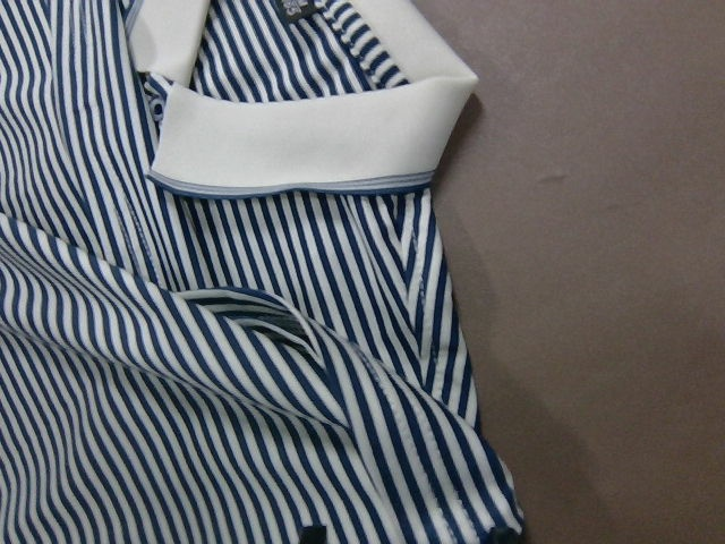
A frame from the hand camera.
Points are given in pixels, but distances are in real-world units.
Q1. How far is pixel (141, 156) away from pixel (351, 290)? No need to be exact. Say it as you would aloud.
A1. One hundred eleven millimetres.

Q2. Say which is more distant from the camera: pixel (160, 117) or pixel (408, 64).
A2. Pixel (160, 117).

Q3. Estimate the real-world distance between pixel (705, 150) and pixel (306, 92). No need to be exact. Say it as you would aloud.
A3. One hundred forty-two millimetres.

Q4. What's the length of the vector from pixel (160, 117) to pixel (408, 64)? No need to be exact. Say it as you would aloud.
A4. One hundred thirteen millimetres.

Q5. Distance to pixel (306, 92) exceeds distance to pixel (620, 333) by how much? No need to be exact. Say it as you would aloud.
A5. Forty-five millimetres.

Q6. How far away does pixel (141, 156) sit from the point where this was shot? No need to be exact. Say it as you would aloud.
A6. Two hundred twenty-three millimetres.

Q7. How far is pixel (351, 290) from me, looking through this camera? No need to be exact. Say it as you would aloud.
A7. One hundred ninety-one millimetres.

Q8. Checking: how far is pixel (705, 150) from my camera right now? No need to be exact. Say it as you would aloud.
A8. One hundred sixty-four millimetres.

